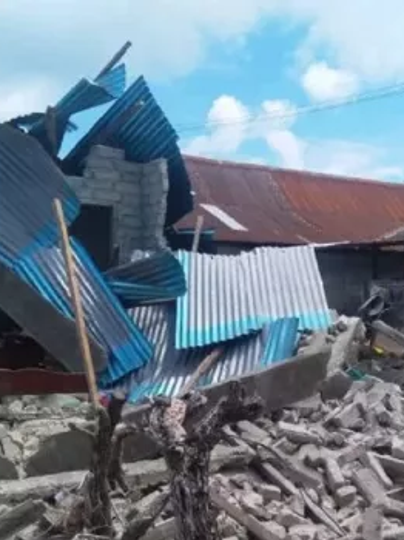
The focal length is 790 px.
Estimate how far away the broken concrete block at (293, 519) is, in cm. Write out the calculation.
Edge pixels: (281, 508), (309, 523)
Real size ~ 28.0 cm
Size in the image = sqrt((309 - 281)**2 + (523 - 508)**2) = 32 px
Depth = focal length * real size / size in the image = 790 * 28.0 / 32 = 691.2 cm
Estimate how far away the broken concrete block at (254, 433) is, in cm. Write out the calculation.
Edge pixels: (238, 422), (270, 442)
Real size ~ 40.3 cm
Size in the image = sqrt((270 - 238)**2 + (442 - 422)**2) = 38 px
Depth = focal length * real size / size in the image = 790 * 40.3 / 38 = 837.8 cm
